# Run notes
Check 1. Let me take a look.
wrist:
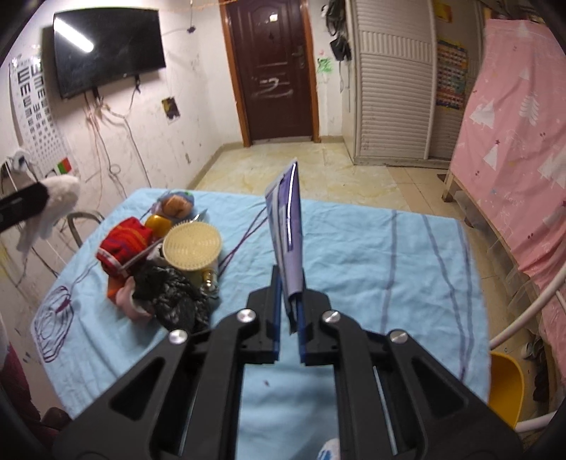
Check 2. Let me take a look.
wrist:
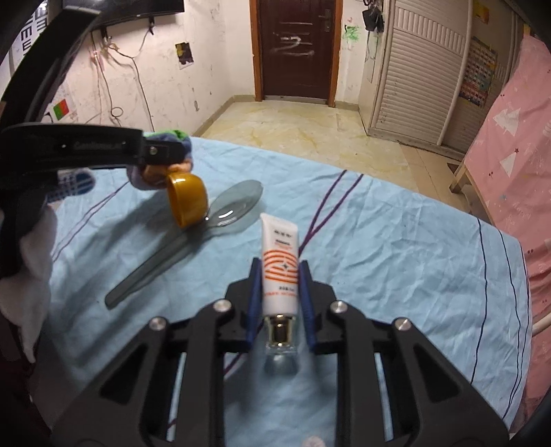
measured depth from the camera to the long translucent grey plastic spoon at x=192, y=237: 148 millimetres.
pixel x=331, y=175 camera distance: 187 millimetres.
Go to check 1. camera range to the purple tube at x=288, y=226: 116 millimetres.
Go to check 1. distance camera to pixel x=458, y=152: 1111 millimetres.
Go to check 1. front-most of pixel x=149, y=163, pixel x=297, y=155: Pixel x=149, y=163.
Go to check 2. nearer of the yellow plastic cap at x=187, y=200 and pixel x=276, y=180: The yellow plastic cap at x=187, y=200.
